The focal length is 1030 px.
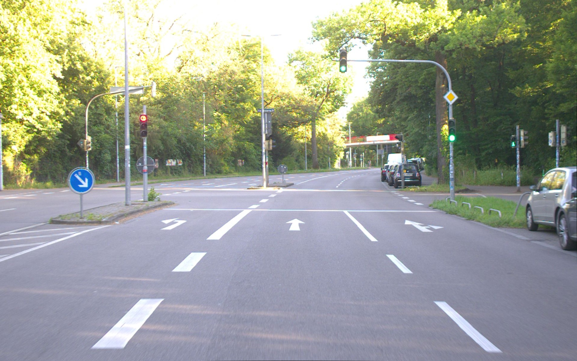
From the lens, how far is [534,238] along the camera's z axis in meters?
21.6

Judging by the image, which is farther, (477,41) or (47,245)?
(477,41)

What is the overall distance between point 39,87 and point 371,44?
18.4 meters

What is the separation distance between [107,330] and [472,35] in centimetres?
4266

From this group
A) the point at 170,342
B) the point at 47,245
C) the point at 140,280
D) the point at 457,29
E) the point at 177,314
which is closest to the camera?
the point at 170,342

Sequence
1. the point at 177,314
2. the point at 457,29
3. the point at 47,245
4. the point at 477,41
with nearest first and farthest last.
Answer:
the point at 177,314 → the point at 47,245 → the point at 477,41 → the point at 457,29

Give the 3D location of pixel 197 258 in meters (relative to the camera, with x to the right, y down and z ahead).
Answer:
(-1.43, 1.30, 16.62)

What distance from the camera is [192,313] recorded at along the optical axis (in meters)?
10.6

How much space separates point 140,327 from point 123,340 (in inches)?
27.5

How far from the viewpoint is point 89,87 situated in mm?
67098

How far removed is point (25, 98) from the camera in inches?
2167

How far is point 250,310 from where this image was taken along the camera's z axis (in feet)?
35.5

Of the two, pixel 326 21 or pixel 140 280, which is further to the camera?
pixel 326 21

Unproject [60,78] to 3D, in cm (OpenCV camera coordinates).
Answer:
(-1216, -522, 5531)

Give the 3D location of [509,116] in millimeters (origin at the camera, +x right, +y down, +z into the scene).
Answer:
(14313, -3843, 66100)

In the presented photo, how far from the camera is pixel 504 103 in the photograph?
70599 mm

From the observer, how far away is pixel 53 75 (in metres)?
56.7

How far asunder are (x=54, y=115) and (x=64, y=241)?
4144 centimetres

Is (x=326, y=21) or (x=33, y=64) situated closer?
(x=33, y=64)

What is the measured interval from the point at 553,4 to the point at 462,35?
239 inches

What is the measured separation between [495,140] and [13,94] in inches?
1243

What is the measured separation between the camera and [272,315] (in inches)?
415

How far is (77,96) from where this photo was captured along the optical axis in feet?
215
